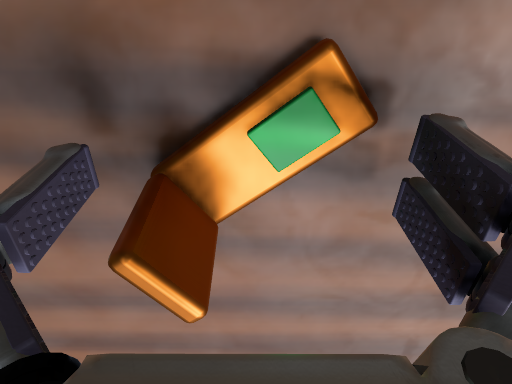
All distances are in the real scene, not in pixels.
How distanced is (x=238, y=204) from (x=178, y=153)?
3.5cm

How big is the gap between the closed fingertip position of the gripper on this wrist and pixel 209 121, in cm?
3.0

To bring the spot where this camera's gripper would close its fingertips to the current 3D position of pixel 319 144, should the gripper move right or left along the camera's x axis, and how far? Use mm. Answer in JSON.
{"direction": "right", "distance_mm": 27}

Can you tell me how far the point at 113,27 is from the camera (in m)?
0.122

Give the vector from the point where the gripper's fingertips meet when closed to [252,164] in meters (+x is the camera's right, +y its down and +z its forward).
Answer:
(0.001, -0.002, 0.012)

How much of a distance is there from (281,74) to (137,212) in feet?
0.239

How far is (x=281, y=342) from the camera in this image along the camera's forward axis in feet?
0.762

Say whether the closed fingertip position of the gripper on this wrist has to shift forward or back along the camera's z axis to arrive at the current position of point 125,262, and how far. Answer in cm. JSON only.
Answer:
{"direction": "back", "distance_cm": 2.9}

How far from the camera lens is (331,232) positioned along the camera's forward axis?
0.583ft

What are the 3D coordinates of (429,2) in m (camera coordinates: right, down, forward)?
(0.062, -0.068, 0.119)

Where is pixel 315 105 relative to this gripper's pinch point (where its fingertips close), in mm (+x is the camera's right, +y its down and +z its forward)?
(24, -22, -6)

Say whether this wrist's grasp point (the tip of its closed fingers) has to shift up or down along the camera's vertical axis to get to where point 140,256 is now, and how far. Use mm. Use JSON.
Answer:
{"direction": "down", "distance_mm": 30}

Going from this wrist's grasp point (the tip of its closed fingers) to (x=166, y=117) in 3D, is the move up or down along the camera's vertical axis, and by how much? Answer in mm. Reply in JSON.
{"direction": "up", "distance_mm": 22}

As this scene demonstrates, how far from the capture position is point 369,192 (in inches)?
6.45

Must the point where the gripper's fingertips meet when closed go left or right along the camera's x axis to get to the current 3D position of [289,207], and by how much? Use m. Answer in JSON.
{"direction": "right", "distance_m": 0.019}

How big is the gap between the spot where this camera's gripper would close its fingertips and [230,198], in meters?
0.027

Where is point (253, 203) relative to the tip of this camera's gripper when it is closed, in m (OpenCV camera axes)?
(0.001, 0.016, 0.037)

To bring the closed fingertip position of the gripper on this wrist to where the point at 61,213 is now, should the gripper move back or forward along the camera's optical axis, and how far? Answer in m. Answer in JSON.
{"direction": "back", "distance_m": 0.023}

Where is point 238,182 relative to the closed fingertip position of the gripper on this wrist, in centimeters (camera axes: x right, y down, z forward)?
(-0.6, 0.6, 1.7)

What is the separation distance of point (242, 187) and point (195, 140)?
2.9 centimetres
